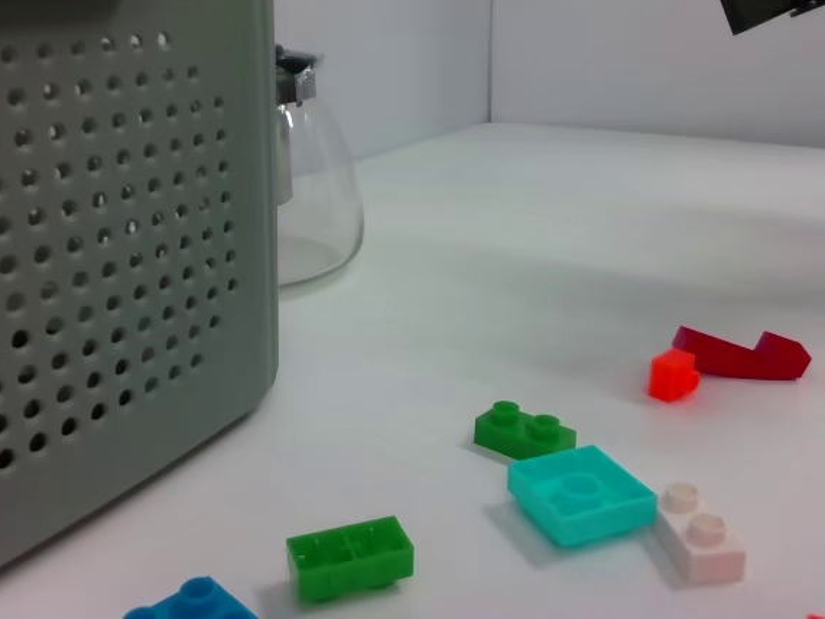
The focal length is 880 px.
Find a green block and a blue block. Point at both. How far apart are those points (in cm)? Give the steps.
Green block: at (338, 561), depth ≈ 23.1 cm
Blue block: at (580, 496), depth ≈ 25.7 cm
Offset across the image ≈ 7.1 cm
Depth offset = 25.7 - 23.1 = 2.6 cm
Straight-line distance = √(offset across the image² + depth offset²) = √(7.1² + 2.6²) = 7.6 cm
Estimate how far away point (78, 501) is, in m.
0.257
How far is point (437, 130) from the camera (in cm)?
86.1
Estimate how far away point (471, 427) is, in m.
0.322
